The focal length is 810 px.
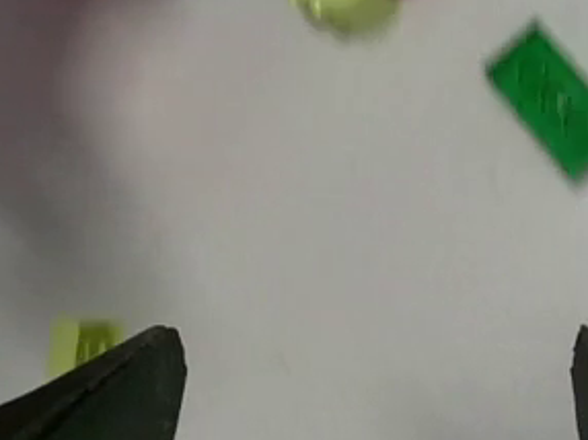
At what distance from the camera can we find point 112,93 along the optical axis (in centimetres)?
48.4

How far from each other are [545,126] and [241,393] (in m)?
0.196

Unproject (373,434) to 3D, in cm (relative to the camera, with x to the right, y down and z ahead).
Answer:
(3.6, 9.7, 36.0)

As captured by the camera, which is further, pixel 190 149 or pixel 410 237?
pixel 190 149

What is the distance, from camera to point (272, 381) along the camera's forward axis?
1.294 feet

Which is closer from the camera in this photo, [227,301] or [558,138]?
[558,138]

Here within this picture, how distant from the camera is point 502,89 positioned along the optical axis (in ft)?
1.121

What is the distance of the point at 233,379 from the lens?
16.05 inches

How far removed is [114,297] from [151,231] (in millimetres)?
43

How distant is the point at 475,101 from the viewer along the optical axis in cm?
35.6

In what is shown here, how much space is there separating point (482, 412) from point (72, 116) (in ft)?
0.992

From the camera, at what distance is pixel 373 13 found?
0.375 meters

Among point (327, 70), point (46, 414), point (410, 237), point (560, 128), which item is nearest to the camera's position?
point (46, 414)

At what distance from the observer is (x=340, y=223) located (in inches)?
15.22

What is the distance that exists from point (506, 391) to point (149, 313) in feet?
0.667

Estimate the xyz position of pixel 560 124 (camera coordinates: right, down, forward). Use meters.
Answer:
(0.110, -0.040, 0.322)

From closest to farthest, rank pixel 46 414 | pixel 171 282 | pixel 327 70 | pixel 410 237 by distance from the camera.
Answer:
1. pixel 46 414
2. pixel 410 237
3. pixel 327 70
4. pixel 171 282

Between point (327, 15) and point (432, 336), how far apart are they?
15.4cm

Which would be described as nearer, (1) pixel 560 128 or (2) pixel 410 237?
(1) pixel 560 128

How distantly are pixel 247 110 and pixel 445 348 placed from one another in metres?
0.165

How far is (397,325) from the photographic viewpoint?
361 millimetres

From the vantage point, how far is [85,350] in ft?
1.411

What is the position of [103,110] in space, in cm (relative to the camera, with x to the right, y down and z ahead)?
(-10.7, -6.3, 48.6)
